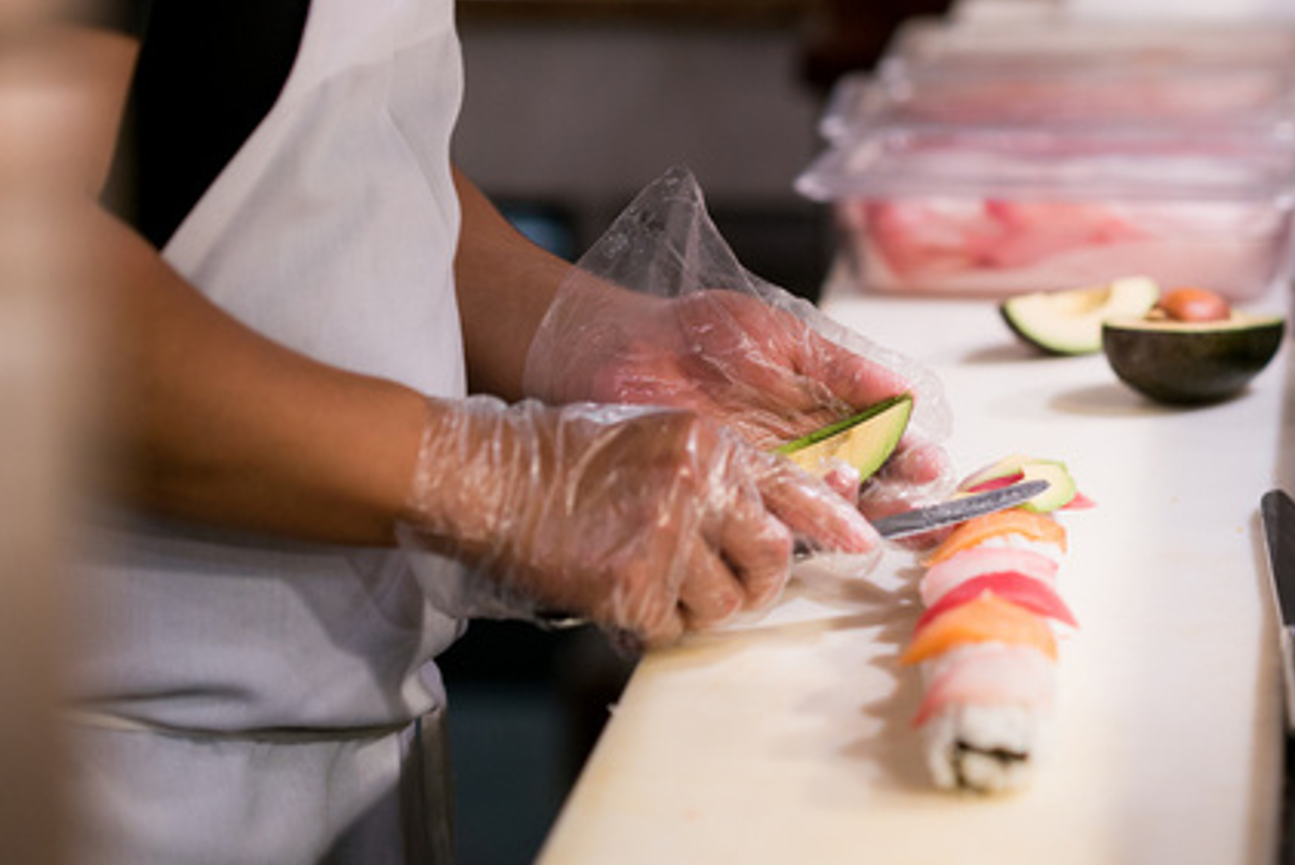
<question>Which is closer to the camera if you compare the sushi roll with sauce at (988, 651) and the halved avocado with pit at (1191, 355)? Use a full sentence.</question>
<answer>Comparing how far the sushi roll with sauce at (988, 651) and the halved avocado with pit at (1191, 355) are from the camera, the nearer is the sushi roll with sauce.</answer>
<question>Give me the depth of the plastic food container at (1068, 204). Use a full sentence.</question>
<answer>The image puts the plastic food container at (1068, 204) at a depth of 2.02 metres.</answer>
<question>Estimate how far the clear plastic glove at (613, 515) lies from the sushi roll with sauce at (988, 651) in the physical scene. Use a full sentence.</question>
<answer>The distance from the sushi roll with sauce at (988, 651) to the clear plastic glove at (613, 515) is 0.18 metres.</answer>
